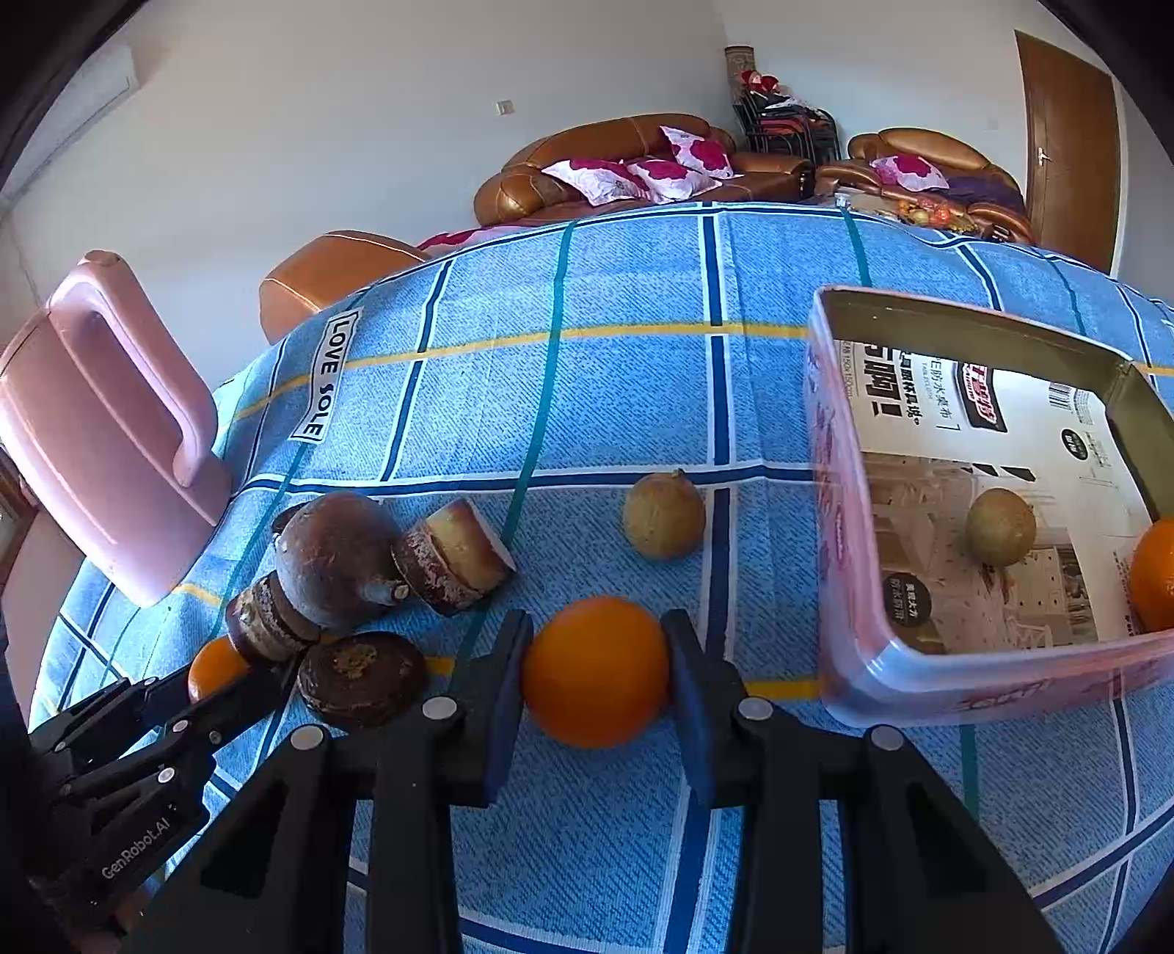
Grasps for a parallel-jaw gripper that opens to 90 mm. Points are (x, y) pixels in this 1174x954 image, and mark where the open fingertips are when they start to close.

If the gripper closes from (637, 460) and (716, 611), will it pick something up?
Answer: Yes

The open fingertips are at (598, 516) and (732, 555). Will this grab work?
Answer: Yes

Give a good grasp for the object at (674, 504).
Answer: [[595, 539], [737, 515]]

